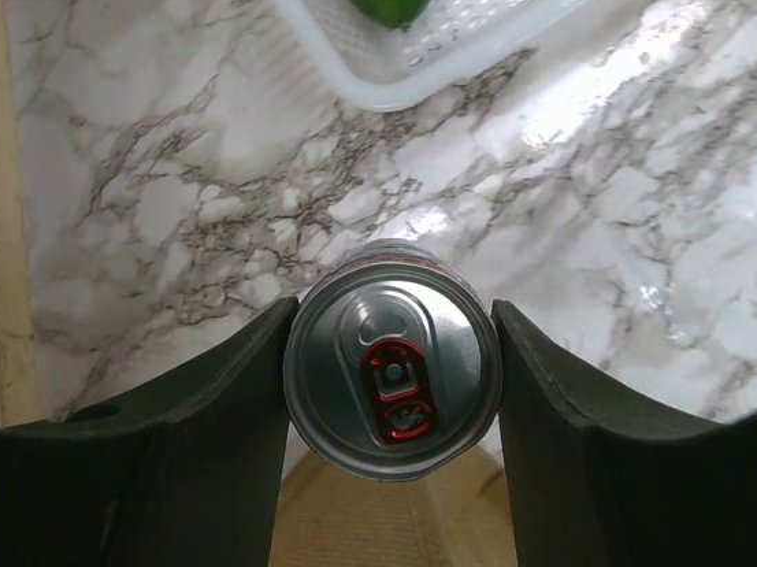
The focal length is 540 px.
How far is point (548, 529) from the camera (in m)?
0.085
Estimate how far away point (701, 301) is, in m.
0.366
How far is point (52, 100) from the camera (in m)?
0.404
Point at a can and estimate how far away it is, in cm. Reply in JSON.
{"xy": [394, 360], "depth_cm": 12.4}
